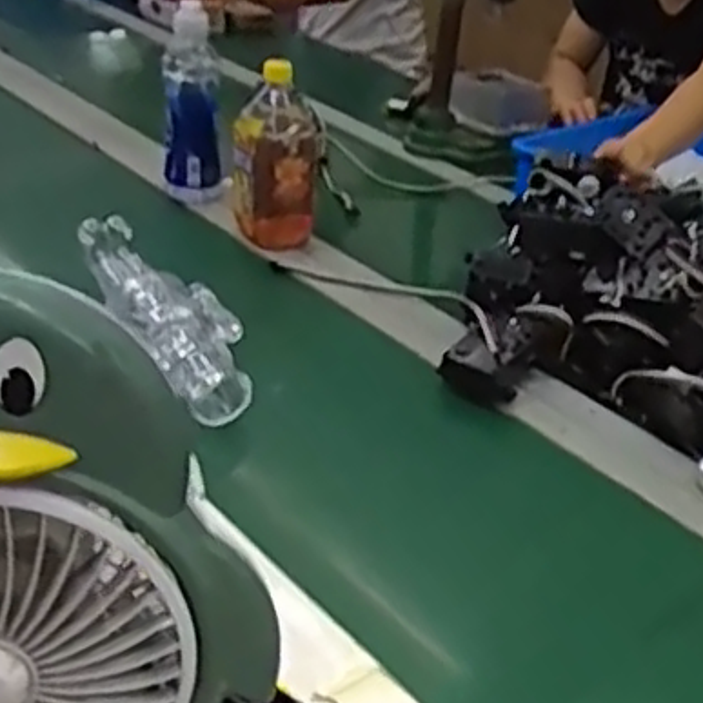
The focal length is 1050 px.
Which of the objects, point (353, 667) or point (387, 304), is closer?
point (353, 667)

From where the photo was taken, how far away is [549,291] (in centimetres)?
106.7

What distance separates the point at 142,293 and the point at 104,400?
21.34 inches

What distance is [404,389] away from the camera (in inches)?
39.90

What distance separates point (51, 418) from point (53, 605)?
0.290ft

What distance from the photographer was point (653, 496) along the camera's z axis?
88.7 centimetres

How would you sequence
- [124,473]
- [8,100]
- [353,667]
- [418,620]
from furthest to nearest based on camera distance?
[8,100] > [418,620] > [353,667] > [124,473]

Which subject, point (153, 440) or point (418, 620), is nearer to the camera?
point (153, 440)

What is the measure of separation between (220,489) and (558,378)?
344mm

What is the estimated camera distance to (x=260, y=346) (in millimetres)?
1040

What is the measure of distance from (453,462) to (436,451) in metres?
0.019

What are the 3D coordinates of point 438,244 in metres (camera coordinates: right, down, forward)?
(0.134, -0.161, 1.587)

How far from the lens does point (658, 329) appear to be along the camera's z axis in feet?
3.194

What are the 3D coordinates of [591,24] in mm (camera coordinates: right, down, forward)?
(422, -571, 1835)

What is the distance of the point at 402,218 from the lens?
5.181 feet

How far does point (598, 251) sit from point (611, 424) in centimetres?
21.1

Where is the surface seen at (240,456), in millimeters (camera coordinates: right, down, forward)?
(-104, 101, 1007)

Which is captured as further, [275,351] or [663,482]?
[275,351]

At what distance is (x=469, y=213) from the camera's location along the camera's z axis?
1.554 meters

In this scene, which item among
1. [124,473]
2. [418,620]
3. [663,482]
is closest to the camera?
[124,473]

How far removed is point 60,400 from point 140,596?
0.328ft

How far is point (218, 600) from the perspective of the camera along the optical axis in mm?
500

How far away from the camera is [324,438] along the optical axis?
1017mm
